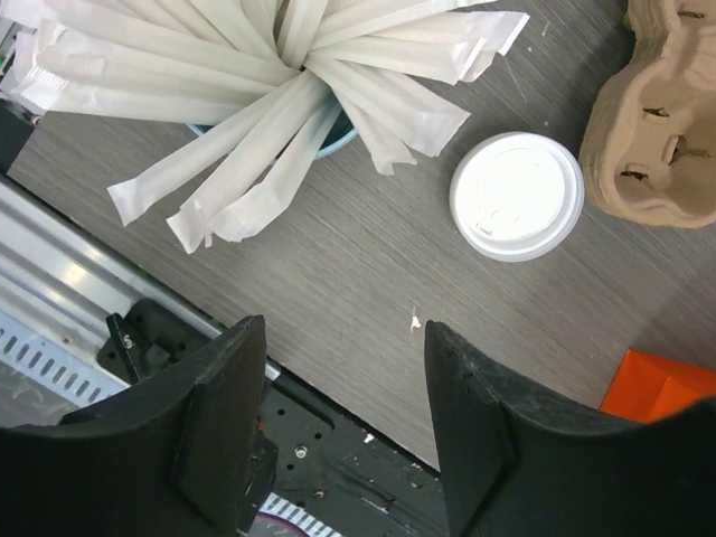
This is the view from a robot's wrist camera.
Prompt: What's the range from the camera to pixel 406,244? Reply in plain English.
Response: Around 15.5 in.

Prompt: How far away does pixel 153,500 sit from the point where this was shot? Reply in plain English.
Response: 2.5 in.

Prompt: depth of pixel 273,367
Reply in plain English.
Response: I'd estimate 16.3 in.

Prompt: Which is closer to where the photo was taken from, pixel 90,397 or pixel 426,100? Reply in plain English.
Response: I'd say pixel 426,100.

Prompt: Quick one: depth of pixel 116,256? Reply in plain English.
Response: Somewhere near 14.9 in.

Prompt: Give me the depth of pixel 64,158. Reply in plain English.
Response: It's 13.9 in away.

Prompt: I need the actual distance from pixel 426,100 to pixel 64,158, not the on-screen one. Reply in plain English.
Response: About 12.0 in apart.

